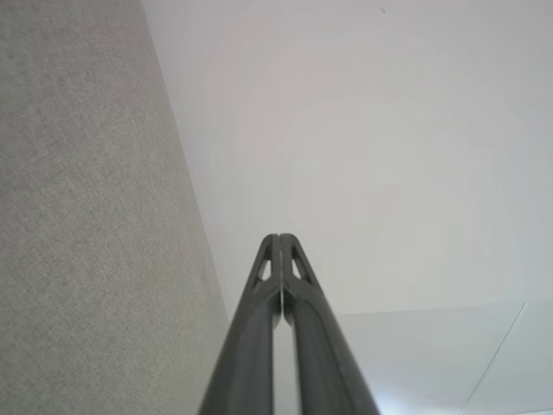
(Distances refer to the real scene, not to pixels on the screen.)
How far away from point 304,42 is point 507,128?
0.384 meters

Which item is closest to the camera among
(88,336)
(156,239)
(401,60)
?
(88,336)

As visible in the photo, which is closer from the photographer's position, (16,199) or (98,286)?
(16,199)

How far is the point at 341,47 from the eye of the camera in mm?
452

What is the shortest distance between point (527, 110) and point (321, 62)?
363 millimetres

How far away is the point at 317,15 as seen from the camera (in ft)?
1.423

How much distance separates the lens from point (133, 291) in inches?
9.65

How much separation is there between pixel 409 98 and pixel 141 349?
518mm

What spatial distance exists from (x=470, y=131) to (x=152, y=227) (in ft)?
1.748

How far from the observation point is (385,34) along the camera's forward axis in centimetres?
43.5

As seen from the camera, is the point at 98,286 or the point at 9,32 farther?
the point at 98,286

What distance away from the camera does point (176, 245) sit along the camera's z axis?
0.332 meters

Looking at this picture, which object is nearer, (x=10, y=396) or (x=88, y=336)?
(x=10, y=396)

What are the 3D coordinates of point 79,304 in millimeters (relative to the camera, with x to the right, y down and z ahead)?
(-131, 65, 191)

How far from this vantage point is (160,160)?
1.016 ft

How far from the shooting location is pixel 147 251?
0.271 meters

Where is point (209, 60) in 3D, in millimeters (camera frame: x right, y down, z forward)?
(-116, -256, 487)

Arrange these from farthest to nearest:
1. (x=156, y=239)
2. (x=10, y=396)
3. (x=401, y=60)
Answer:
(x=401, y=60), (x=156, y=239), (x=10, y=396)

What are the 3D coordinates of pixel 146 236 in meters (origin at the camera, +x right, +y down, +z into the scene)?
(-0.122, 0.027, 0.269)

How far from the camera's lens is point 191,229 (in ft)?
1.251

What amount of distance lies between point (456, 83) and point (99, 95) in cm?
51.6

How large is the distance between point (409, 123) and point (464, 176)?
15.3cm

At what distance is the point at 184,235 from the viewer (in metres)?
0.359
